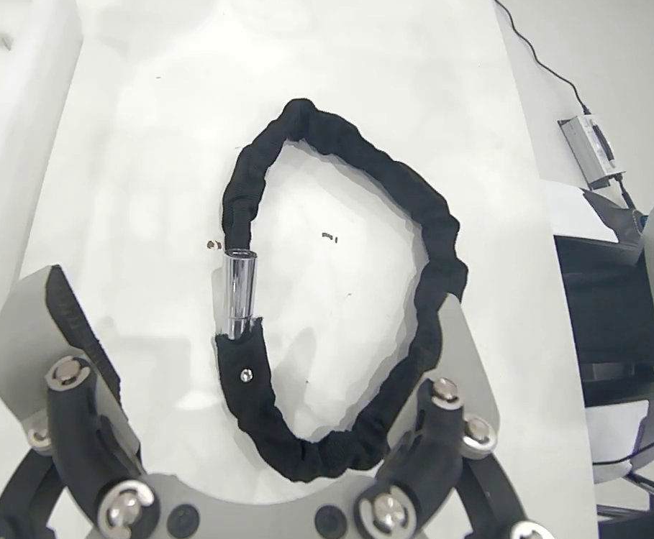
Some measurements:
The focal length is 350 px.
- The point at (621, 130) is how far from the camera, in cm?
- About 163.5 centimetres
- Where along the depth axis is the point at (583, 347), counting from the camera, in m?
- About 0.677 metres
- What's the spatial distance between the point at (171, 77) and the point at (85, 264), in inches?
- About 6.0 inches
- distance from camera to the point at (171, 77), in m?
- About 0.237 metres
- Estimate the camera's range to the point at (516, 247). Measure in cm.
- About 31.1 centimetres
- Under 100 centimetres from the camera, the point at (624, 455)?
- Yes
